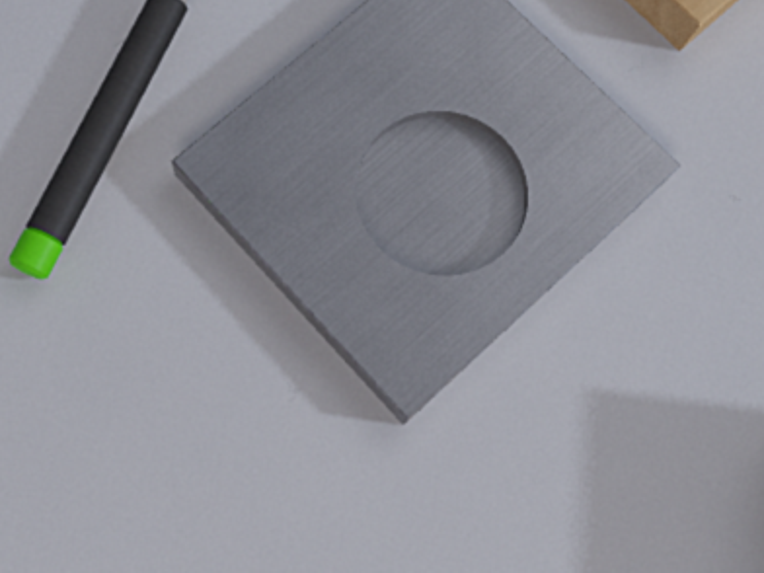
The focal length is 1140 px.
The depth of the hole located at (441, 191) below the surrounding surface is 0.4 cm.
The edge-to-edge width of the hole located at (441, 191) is 4.0 cm.
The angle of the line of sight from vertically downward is 14 degrees.
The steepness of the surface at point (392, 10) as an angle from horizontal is 0 degrees.
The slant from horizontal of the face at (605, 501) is 0 degrees.
